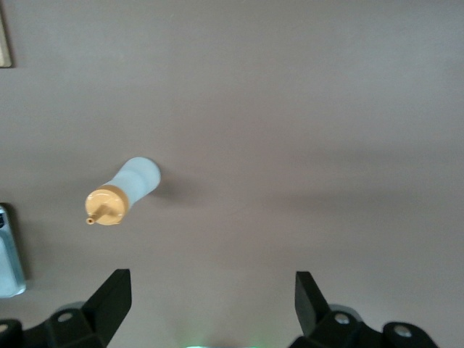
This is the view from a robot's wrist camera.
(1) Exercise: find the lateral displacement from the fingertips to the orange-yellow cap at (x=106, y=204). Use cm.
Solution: 15.6 to the left
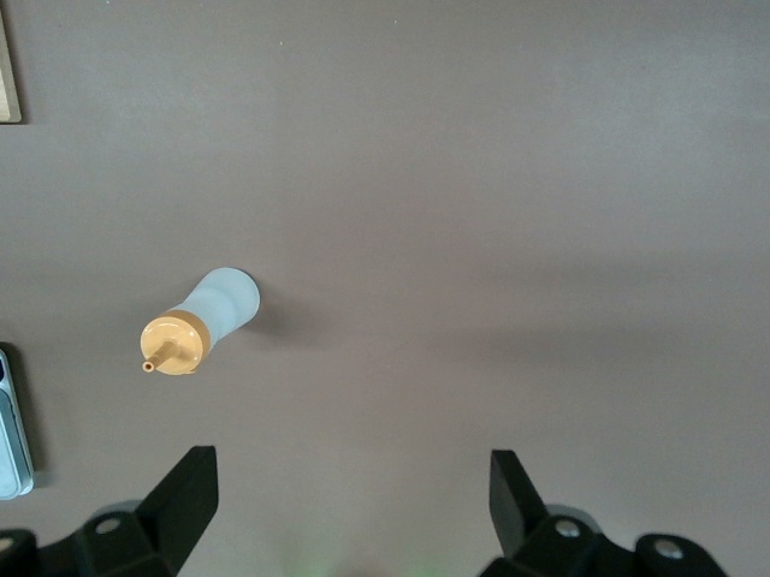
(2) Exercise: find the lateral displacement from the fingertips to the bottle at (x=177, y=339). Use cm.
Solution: 16.1 to the left
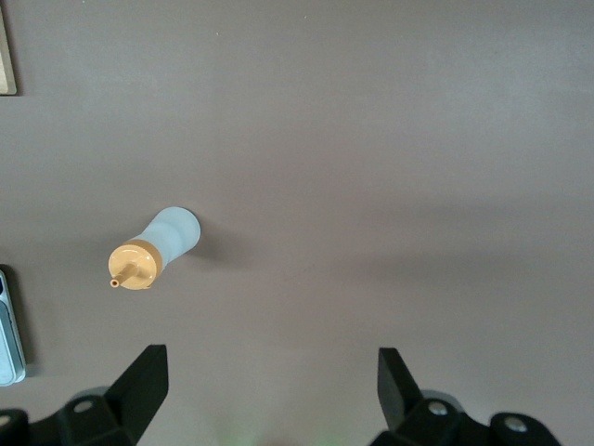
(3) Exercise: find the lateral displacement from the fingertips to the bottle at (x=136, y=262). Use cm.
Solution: 16.1 to the left
